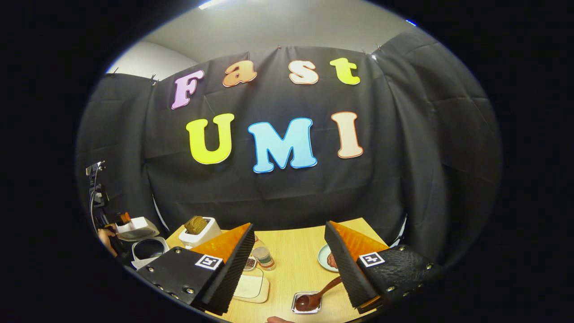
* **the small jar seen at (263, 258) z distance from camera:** 37.6 centimetres
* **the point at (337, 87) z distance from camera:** 74.5 centimetres
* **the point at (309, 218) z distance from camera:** 78.2 centimetres
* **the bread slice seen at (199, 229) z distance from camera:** 46.4 centimetres
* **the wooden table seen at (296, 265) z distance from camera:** 42.1 centimetres
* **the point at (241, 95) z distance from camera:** 74.9 centimetres
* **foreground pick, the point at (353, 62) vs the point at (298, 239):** the point at (298, 239)
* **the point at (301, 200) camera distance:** 77.7 centimetres
